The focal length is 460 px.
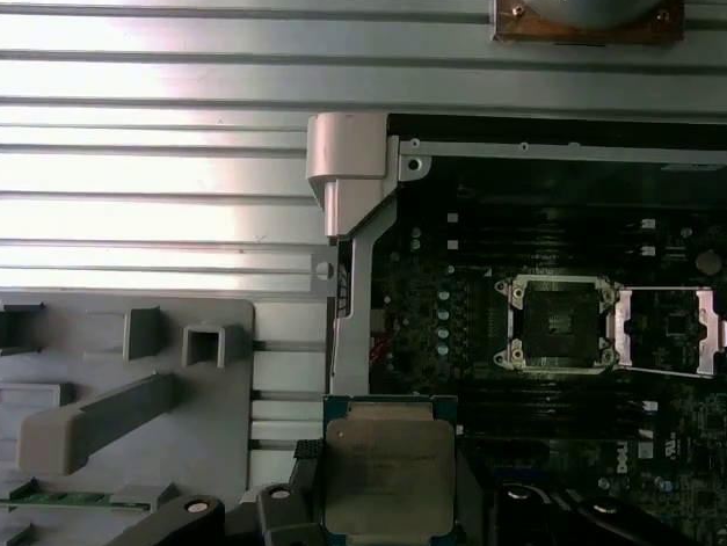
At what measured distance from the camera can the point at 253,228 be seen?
379 millimetres

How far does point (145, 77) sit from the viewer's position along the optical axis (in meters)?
0.386

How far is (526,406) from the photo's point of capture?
1.143 feet

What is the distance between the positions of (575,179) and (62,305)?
15.26 inches

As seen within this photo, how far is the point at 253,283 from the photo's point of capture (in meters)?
0.377

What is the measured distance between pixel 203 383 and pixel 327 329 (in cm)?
11.0

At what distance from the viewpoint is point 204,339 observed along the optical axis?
34.7 cm

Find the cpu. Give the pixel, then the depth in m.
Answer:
(387, 477), 0.150 m

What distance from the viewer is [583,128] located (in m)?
0.210

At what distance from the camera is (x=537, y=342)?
35.1 cm

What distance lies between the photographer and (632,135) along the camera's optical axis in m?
0.210

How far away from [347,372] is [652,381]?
0.900 feet

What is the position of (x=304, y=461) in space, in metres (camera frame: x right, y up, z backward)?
(-0.018, -0.056, -0.136)

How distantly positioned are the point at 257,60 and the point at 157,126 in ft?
0.332

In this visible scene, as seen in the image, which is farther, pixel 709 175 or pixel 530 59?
pixel 530 59

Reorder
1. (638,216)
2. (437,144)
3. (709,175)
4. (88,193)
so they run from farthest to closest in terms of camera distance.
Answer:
(88,193) > (638,216) > (709,175) > (437,144)

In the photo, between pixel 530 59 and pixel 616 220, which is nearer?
pixel 616 220

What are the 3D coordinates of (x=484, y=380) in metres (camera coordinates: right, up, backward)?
(0.092, -0.082, -0.350)
